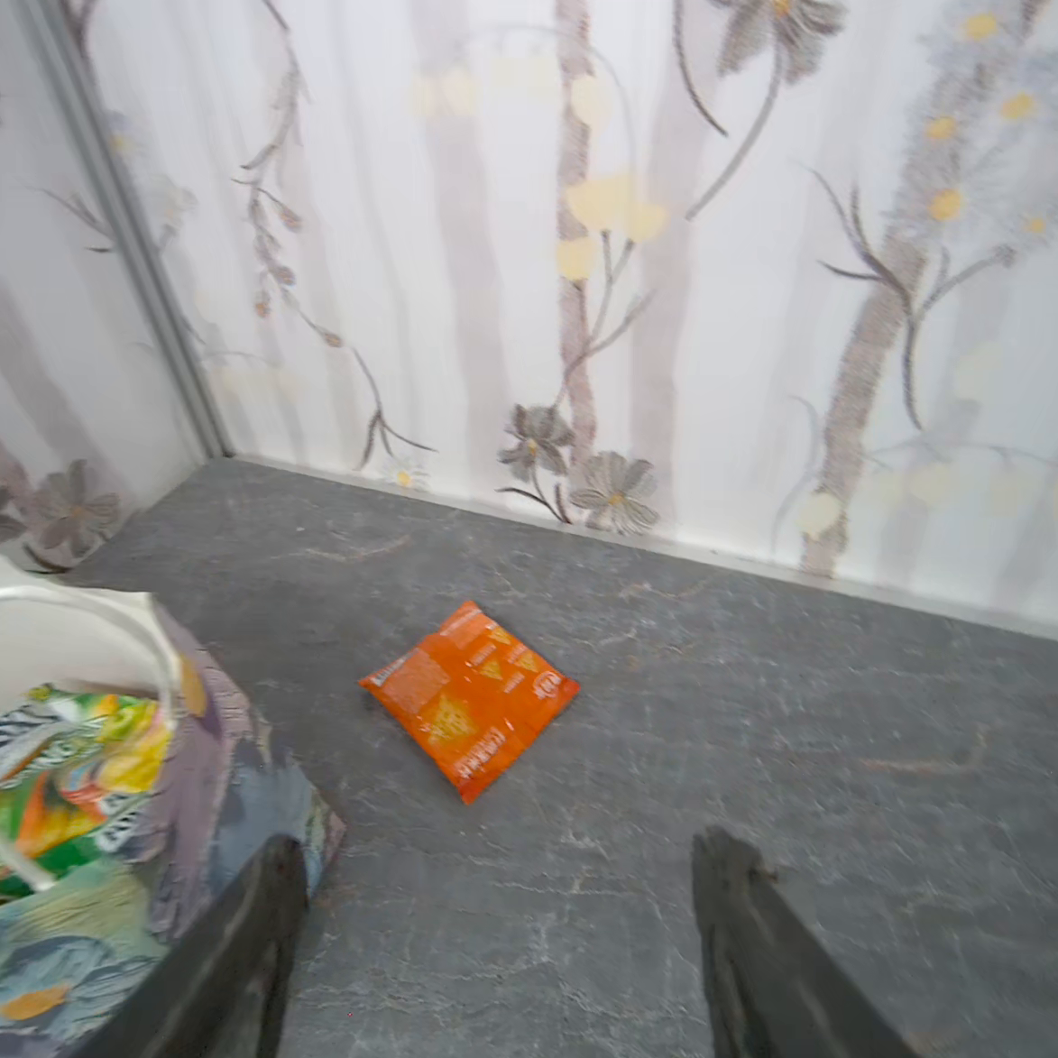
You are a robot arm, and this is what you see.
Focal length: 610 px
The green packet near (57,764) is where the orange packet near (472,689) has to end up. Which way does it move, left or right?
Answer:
Left
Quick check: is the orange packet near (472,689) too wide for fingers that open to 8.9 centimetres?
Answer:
Yes
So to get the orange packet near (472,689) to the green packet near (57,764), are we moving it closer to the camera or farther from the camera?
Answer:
Closer
